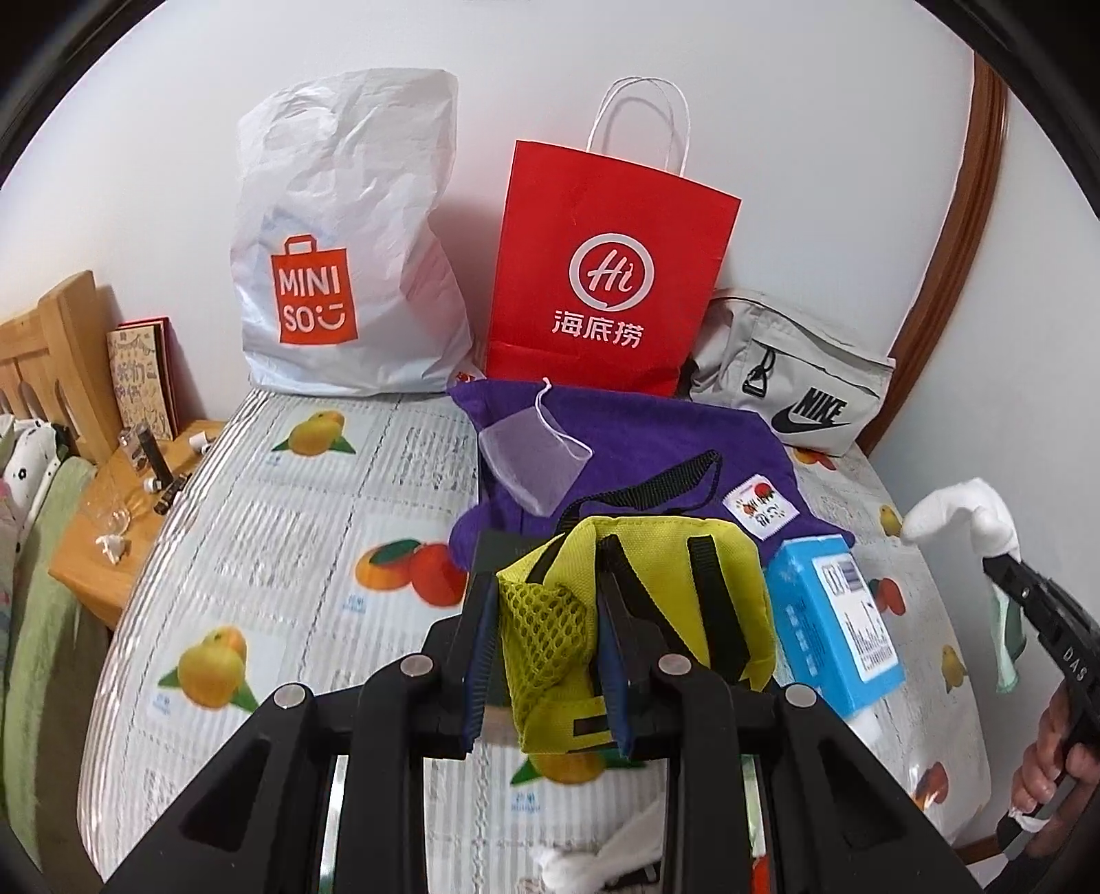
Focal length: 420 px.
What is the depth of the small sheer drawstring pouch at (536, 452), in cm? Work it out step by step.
Physical size ≈ 8.6 cm
Endpoints: (510, 415), (566, 494)
Size in the image = sqrt((566 - 510)^2 + (494 - 415)^2) = 97 px
Depth = focal length * physical size / size in the image = 420 * 8.6 / 97 = 37.2 cm
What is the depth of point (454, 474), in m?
0.37
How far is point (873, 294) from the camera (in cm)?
49.7
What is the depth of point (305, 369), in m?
0.36
